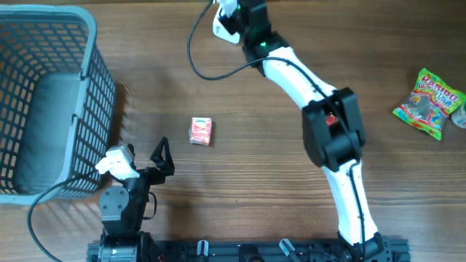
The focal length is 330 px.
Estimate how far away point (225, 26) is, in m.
0.825
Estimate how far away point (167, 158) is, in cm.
75.2
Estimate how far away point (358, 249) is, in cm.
67.0
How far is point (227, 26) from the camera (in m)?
0.827
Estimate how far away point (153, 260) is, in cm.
71.8
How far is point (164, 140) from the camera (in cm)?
76.2
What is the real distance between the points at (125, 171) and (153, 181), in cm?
6.5
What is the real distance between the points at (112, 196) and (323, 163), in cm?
38.7
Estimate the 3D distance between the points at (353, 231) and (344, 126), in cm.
22.0
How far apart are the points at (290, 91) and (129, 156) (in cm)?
41.6
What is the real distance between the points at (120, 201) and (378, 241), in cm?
51.8
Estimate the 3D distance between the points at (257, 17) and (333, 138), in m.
0.296
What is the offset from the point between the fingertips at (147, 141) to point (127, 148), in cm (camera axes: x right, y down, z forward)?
-4.8, 1.7, 0.3
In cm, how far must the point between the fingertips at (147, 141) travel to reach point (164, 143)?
5.5
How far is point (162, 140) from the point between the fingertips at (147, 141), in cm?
5.6
